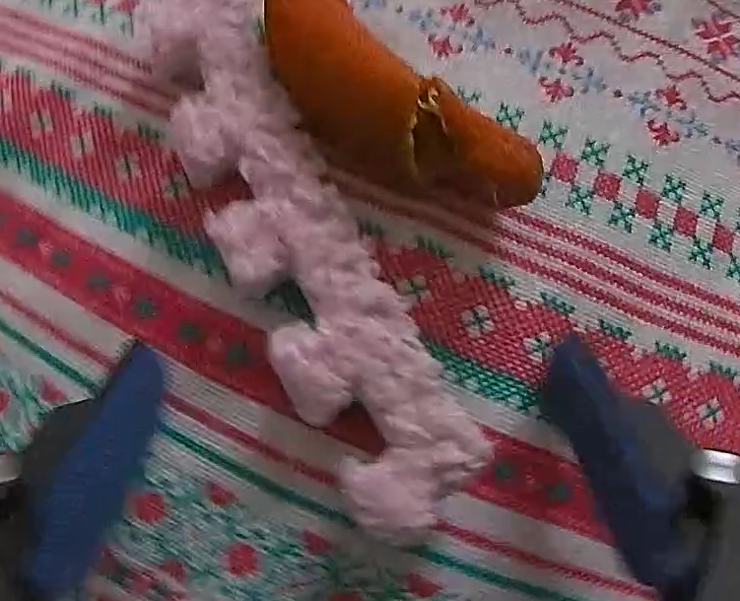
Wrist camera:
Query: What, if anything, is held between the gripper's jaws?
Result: The gripper isn't holding anything; its jaws are open.
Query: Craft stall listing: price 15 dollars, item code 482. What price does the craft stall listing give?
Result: The listed price is 15 dollars.
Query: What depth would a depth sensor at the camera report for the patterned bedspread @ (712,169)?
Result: 131 mm
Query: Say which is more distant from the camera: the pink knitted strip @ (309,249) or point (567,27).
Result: point (567,27)
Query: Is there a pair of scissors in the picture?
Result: No, there are no scissors in view.
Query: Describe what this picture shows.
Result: A strip of pink fluffy yarn work and an orange tapered object lie on a patterned red, green and white cloth, with two blue-tipped gripper fingers open at the lower edges.
